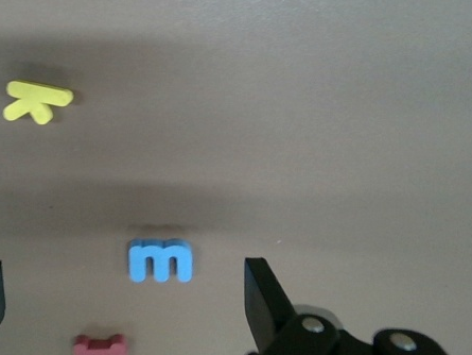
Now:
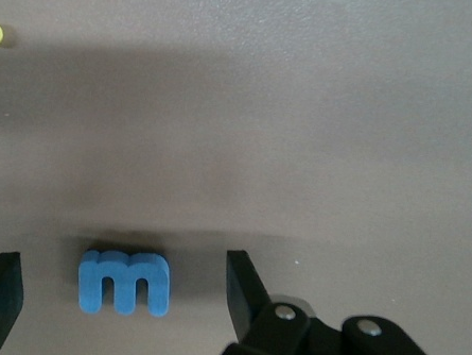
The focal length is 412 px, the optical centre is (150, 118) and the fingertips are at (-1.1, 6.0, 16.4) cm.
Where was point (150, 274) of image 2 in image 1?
[178, 253]
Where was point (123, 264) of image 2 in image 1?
[159, 247]
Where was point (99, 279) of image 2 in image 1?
[143, 258]
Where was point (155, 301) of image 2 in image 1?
[182, 271]
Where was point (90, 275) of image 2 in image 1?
[137, 256]
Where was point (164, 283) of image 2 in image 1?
[189, 258]
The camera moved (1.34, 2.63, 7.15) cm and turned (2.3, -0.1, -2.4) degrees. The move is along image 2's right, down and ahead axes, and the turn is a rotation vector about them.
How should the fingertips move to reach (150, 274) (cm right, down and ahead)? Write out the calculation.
Match in image 1: (178, 253)
Lens distortion: small
With the camera's turn undone = (178, 253) rotated by (-2.3, 0.1, 2.4) degrees = (173, 273)
Parallax in x = 173 - 150 = 23 px
Pixels from centre = 173 - 150 = 23 px
Depth = (focal length * move right - pixels from centre * move ahead) / parallax = (412 * 1.34 - 23 * 7.15) / 23 = (552.08 - 164.45) / 23 = 387.63 / 23 = 16.9 cm
Right of the camera = (x - centre x) * depth / focal length = (150 - 150) * 16.9 / 412 = 0.0 cm
Down from the camera = (y - centre y) * depth / focal length = (274 - 118) * 16.9 / 412 = 6.4 cm
Offset = (right, down, depth) - fingertips = (0.0, 6.4, 16.9) - (-1.1, 6.0, 16.4) = (1.1, 0.4, 0.5) cm
Between the fingers? yes
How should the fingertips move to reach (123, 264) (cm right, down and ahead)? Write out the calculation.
Match in image 1: (159, 247)
Lens distortion: small
With the camera's turn undone = (159, 247) rotated by (-2.3, 0.1, 2.4) degrees = (154, 266)
Parallax in x = 154 - 123 = 31 px
Pixels from centre = 154 - 150 = 4 px
Depth = (focal length * move right - pixels from centre * move ahead) / parallax = (412 * 1.34 - 4 * 7.15) / 31 = (552.08 - 28.6) / 31 = 523.48 / 31 = 16.9 cm
Right of the camera = (x - centre x) * depth / focal length = (123 - 150) * 16.9 / 412 = -1.1 cm
Down from the camera = (y - centre y) * depth / focal length = (264 - 118) * 16.9 / 412 = 6.0 cm
Offset = (right, down, depth) - fingertips = (-1.1, 6.0, 16.9) - (-1.1, 6.0, 16.4) = (0.0, 0.0, 0.5) cm
Between the fingers? maybe
